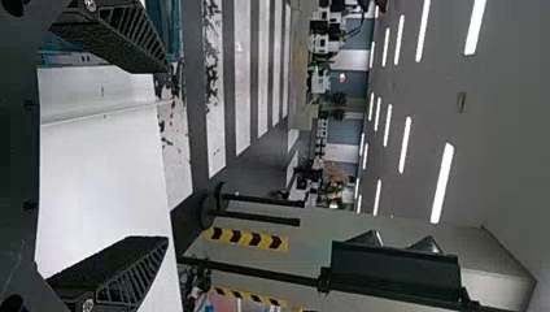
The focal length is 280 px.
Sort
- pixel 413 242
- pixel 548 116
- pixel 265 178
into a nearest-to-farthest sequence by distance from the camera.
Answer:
pixel 548 116 → pixel 413 242 → pixel 265 178

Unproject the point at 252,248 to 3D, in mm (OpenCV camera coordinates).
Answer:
(-213, 877, 2616)

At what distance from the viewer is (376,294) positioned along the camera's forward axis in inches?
62.64

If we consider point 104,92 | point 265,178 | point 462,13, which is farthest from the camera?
point 265,178

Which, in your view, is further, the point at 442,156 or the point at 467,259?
the point at 442,156

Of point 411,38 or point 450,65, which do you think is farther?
point 411,38

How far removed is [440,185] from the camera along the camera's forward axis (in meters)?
3.99

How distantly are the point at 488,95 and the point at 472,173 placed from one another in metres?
0.86

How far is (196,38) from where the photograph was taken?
2.22m

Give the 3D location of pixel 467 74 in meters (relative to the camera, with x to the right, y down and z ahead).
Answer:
(2.412, -1.001, 3.493)

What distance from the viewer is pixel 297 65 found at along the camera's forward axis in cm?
690.9

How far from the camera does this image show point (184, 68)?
2.09 metres

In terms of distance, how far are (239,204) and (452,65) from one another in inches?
140.53

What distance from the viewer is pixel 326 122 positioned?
1509.5 centimetres

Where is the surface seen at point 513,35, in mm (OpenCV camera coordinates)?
(2252, -1126, 2642)

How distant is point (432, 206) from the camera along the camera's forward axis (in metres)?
4.26

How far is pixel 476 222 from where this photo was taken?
2.99 metres

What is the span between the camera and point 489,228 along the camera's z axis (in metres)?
2.73

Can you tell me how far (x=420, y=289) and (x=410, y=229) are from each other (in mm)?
1293

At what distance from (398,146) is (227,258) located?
215.83 inches

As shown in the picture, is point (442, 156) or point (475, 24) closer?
point (475, 24)

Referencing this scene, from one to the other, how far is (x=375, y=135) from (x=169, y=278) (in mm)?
10608

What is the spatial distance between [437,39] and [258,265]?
4.62 meters
